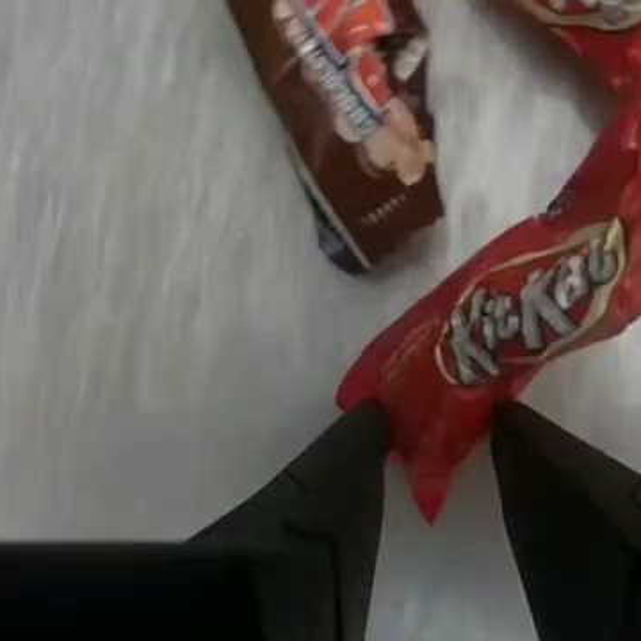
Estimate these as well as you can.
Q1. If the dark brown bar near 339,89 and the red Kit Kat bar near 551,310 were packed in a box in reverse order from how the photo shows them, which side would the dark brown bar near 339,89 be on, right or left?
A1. right

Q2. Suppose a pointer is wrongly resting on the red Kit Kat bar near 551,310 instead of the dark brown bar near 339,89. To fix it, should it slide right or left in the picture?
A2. left

